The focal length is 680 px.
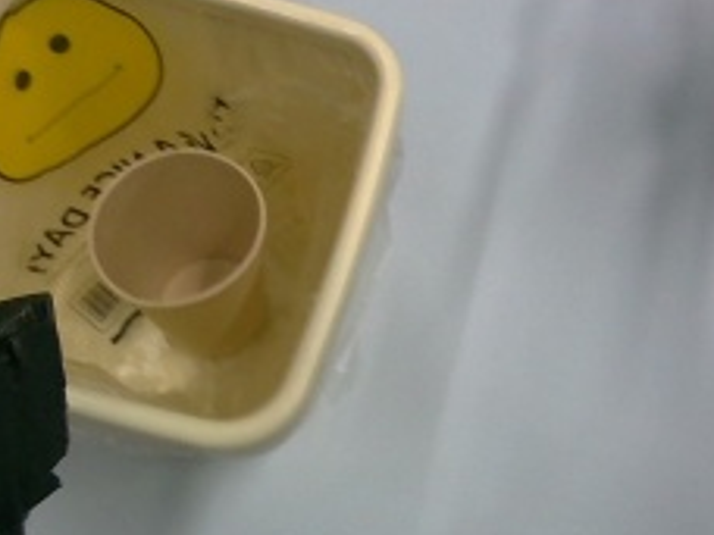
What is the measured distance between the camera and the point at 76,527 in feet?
1.03

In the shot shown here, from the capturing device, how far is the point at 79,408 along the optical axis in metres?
0.19

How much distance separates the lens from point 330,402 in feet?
1.12

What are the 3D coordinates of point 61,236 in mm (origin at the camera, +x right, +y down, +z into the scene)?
(-141, -15, 319)

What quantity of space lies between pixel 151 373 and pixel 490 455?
0.17m

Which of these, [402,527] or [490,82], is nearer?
[402,527]

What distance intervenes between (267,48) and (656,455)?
27.2cm

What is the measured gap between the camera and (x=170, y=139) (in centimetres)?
31.4

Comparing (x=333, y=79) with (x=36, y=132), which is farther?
(x=36, y=132)

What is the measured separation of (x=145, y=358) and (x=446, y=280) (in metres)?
0.16

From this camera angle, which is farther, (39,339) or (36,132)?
(36,132)

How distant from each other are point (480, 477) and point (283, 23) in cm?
22.9

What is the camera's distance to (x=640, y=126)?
1.342 feet

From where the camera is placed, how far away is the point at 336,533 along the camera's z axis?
0.32m

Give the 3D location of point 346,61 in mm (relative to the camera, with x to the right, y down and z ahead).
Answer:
(-4, -74, 249)

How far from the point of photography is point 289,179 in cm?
32.6

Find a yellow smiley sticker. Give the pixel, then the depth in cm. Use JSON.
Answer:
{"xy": [64, 73], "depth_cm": 28.0}

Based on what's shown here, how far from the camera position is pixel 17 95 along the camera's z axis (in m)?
0.27
